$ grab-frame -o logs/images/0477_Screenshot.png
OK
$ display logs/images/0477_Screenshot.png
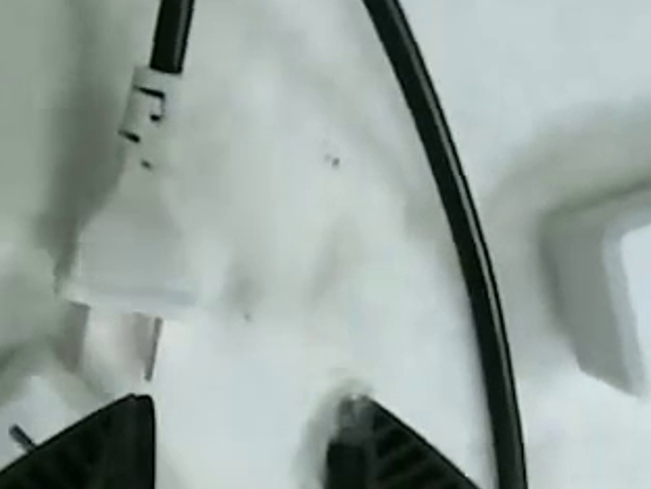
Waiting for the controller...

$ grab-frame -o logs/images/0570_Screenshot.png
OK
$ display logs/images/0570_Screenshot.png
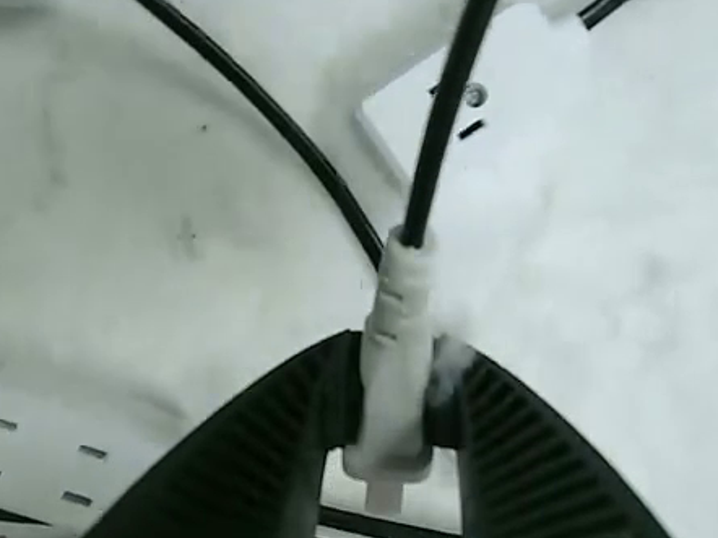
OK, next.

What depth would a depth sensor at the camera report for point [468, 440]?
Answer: 10.9 centimeters.
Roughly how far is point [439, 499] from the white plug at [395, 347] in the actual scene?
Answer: 8.7 centimeters.
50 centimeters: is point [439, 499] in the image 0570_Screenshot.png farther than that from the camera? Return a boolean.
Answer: False
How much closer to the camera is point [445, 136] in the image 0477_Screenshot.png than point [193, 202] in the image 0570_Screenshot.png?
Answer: 3.4 centimeters.
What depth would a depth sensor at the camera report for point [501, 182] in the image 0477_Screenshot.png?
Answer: 16.7 centimeters.
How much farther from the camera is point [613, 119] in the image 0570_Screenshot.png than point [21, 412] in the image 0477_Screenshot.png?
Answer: 4.1 centimeters.
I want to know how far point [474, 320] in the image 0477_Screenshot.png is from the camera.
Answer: 16.7 centimeters.
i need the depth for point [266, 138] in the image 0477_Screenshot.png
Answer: 16.1 centimeters.
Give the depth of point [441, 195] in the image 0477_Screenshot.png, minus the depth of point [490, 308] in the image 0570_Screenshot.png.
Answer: -2.6 centimeters.
